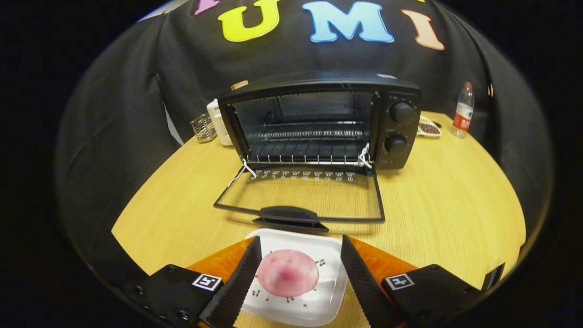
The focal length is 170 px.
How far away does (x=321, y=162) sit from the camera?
0.29 metres

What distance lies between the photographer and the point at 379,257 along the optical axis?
0.09m

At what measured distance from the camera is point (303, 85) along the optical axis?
222 millimetres

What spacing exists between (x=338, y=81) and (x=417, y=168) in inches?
9.91

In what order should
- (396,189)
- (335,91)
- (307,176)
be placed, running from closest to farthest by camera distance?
(335,91) < (396,189) < (307,176)

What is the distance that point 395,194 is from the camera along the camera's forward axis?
0.820 feet

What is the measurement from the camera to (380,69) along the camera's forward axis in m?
0.53

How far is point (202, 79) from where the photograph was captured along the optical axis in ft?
2.24

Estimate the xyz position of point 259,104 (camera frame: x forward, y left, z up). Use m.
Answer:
(0.375, 0.077, 0.161)

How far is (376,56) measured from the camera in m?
0.49

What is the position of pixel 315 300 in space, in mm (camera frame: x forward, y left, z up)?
(141, -25, -191)

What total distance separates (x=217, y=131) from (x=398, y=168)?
1.511ft

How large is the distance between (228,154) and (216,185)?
0.13 metres

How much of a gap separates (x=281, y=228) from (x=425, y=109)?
81.6cm

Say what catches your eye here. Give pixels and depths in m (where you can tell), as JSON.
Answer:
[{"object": "black toaster oven", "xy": [321, 120], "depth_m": 0.447}, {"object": "white square plate", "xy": [321, 302]}, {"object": "small wire holder", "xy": [203, 128]}, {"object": "handle", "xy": [287, 214], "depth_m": 0.211}, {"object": "small dish", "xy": [428, 128], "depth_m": 0.384}, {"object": "plastic bottle", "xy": [463, 110]}]

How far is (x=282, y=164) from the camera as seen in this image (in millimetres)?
304

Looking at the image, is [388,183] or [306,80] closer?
[306,80]
